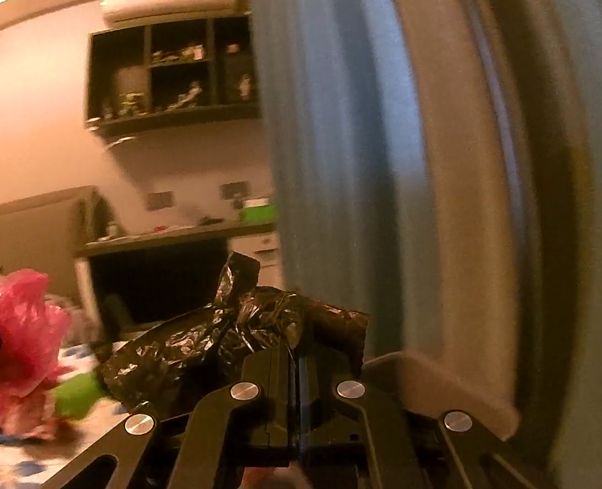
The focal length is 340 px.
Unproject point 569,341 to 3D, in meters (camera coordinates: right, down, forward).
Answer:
(0.365, 0.132, 0.345)

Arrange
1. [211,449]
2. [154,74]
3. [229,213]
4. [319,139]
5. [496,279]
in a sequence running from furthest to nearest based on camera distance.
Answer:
[229,213], [154,74], [319,139], [496,279], [211,449]

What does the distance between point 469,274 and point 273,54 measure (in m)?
1.137

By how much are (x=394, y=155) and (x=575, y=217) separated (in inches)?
15.41

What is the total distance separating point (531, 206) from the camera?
1.048ft

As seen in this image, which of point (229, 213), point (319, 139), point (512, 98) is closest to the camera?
point (512, 98)

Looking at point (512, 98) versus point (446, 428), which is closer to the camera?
point (446, 428)

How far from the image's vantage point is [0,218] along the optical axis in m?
1.430

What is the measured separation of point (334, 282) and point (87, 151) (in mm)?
1706

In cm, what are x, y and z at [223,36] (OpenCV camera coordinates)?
(-44.3, -120.2, 168.6)

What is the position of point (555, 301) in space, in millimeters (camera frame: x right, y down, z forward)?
(327, 74, 347)

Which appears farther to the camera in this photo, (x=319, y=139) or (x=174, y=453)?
(x=319, y=139)

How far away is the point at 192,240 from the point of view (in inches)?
56.71

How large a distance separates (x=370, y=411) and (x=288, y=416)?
0.066 ft

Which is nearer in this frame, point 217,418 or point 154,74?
point 217,418

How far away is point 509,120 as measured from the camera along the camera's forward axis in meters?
0.313

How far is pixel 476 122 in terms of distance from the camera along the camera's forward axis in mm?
347

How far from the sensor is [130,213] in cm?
184.5

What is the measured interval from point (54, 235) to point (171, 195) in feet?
2.412

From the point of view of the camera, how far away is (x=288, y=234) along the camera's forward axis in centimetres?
130.9

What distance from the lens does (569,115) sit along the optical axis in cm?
29.9

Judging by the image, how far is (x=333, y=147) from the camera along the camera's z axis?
802 millimetres

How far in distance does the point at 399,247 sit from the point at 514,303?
1.331ft
